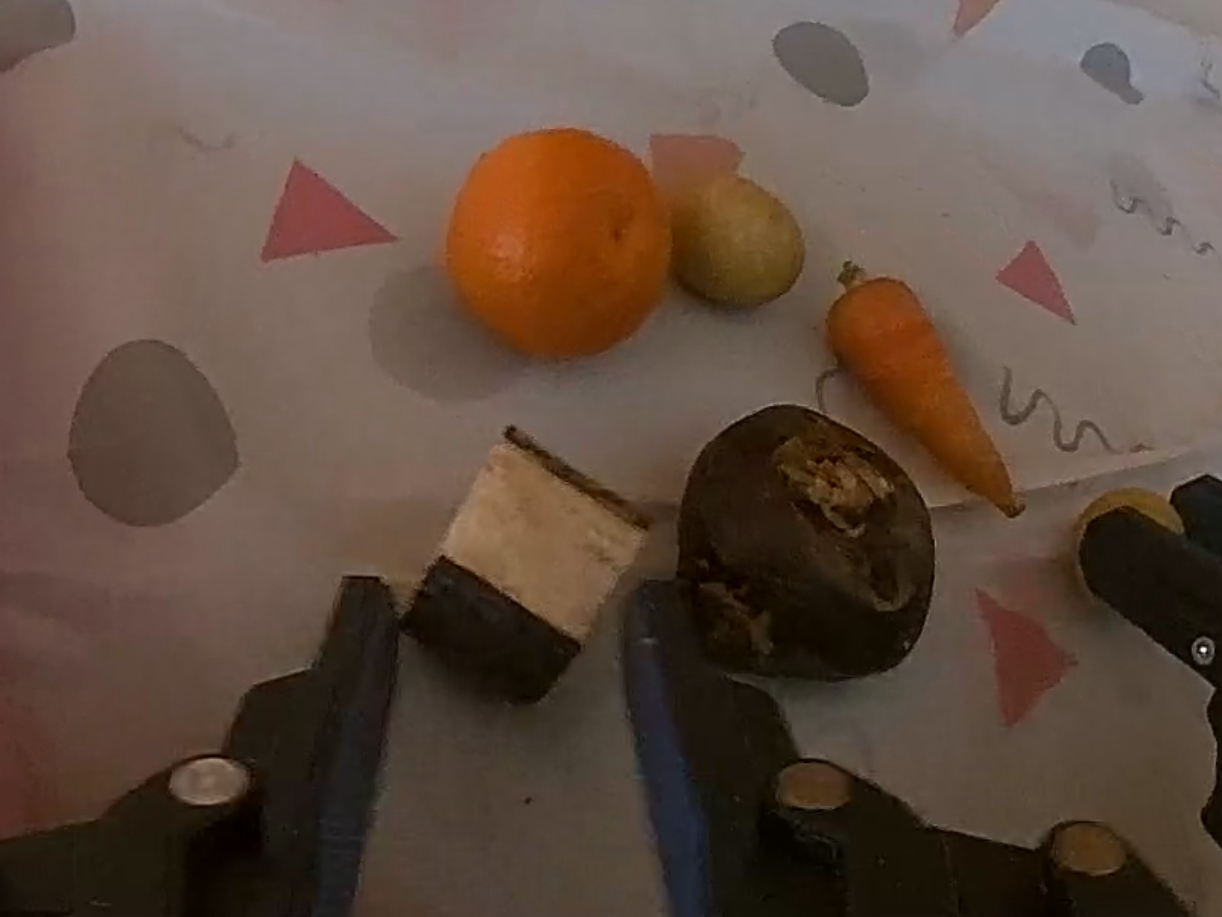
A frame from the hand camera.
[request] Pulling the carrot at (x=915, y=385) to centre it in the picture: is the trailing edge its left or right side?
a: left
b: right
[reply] b
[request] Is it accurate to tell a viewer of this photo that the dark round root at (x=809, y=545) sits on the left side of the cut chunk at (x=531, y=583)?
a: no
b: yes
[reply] a
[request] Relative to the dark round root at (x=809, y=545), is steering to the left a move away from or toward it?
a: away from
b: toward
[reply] a
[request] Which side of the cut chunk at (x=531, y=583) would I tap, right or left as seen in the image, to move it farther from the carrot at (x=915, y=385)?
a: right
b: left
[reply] a
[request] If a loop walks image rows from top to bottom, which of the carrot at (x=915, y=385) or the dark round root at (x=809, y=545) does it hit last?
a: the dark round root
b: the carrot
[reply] a
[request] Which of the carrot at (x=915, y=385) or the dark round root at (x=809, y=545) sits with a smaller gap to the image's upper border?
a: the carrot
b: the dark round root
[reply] a
